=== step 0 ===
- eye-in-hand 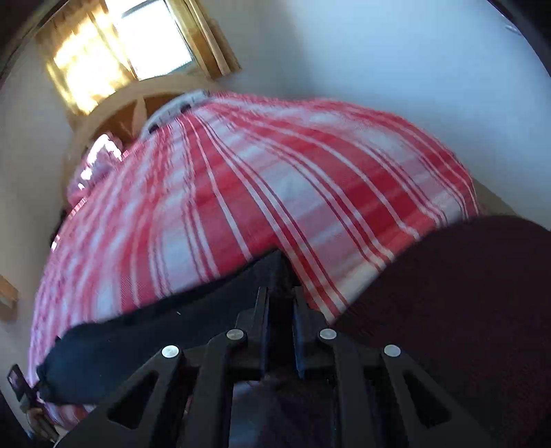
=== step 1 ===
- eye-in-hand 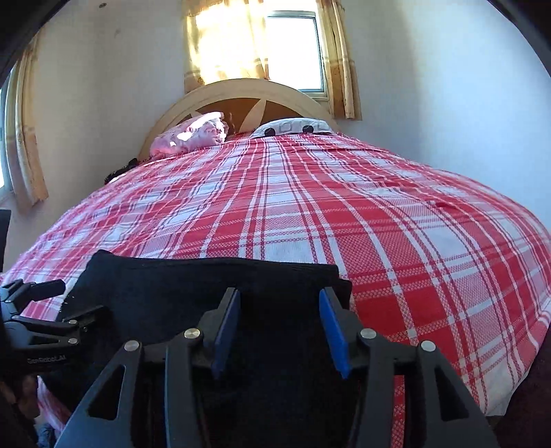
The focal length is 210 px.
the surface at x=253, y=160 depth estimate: 71.4 centimeters
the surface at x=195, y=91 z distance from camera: 144.4 centimeters
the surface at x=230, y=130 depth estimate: 167.4 centimeters
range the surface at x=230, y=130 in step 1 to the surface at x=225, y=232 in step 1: 175.8 centimeters
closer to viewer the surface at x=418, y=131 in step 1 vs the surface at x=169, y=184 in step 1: the surface at x=169, y=184 in step 1
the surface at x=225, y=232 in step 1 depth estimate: 23.2 centimeters
